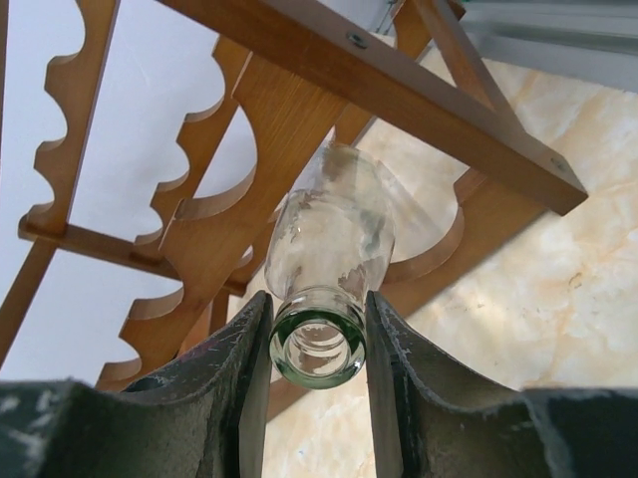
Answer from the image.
what depth is point (221, 362) at
Give it in millimetres. Leave out the unit.

86

Which has the larger distance to the camera, point (562, 307) or point (287, 317)?

point (562, 307)

What distance is point (408, 195) from the camera at? Give it in millimetres. Leave out the unit.

315

